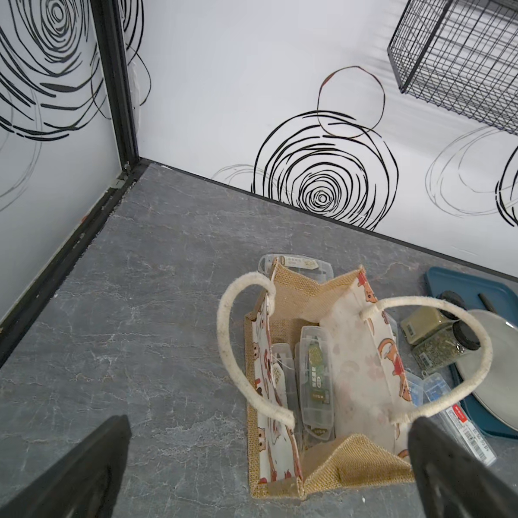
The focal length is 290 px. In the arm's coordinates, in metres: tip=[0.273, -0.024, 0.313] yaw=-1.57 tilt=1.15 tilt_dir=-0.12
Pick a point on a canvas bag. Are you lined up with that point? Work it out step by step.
Canvas bag: at (364, 459)
Going straight down, the gripper lands at: (202, 483)
Error right in the image ≈ 0.139 m
Error up in the image ≈ 0.012 m
Image right, in the arm's axes = (cos(yaw), sin(yaw)) = (cos(-1.57), sin(-1.57)) = (0.001, -1.000)
Image up, in the arm's axes = (-sin(yaw), cos(yaw)) = (1.000, 0.001)
Move = error right × image right + error up × image up = 0.139 × (0.001, -1.000) + 0.012 × (1.000, 0.001) = (0.012, -0.139) m
Target = tip + move = (0.273, -0.024) + (0.012, -0.139) = (0.285, -0.163) m
Length of the move = √(0.012² + (-0.139)²) = 0.140 m
Lined up (within 0.02 m)? 0.140 ≥ 0.02, so no
